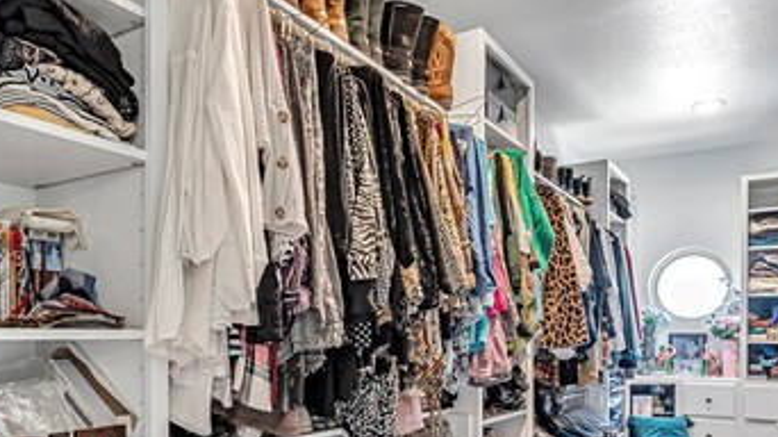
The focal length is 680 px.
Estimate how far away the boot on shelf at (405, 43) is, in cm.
207.4
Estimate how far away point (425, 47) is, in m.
2.156
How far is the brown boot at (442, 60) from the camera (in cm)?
225.8
